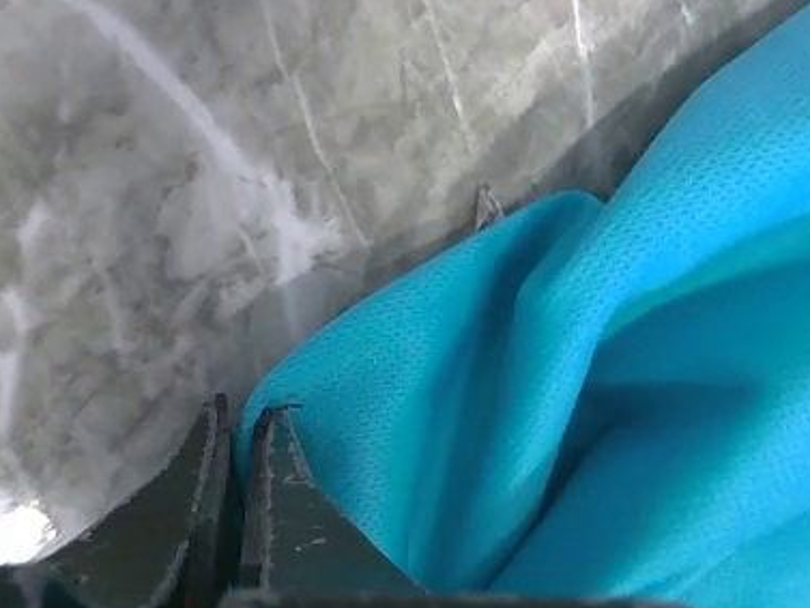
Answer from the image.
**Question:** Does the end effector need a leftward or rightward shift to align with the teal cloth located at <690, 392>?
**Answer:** Right

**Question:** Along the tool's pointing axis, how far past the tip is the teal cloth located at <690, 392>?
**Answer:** About 0.010 m

